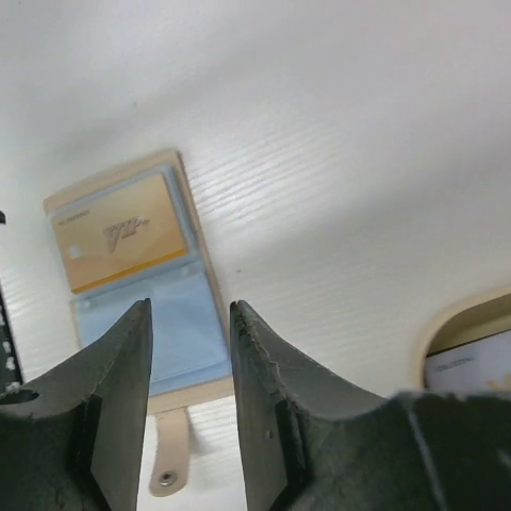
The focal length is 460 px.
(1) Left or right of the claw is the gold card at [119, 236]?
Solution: Left.
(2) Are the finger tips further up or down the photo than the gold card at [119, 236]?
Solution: Down.
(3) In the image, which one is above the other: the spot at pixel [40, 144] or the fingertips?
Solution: The spot at pixel [40, 144].
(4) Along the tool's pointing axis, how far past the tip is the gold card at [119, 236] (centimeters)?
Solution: 11.3 centimeters.
